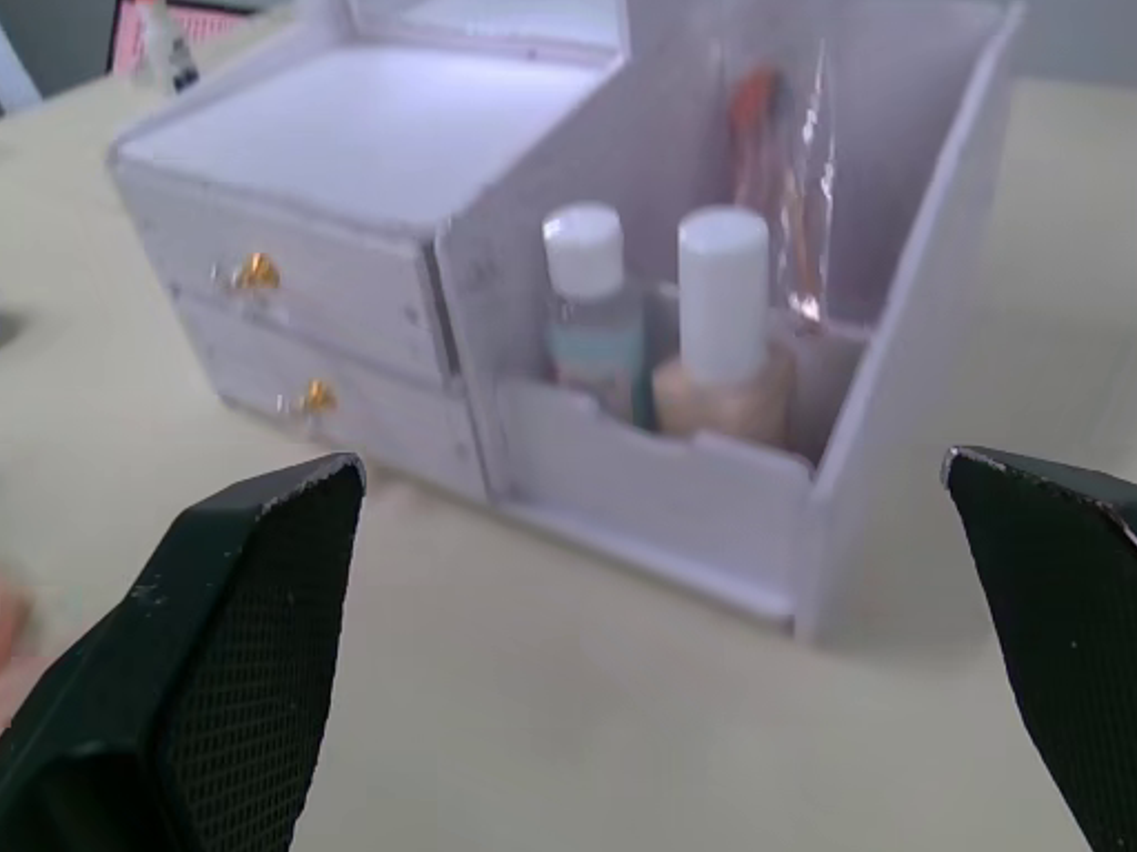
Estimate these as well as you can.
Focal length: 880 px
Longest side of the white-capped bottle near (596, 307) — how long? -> That's around 0.060 metres.
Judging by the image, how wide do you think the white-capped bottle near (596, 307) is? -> About 0.028 metres across.
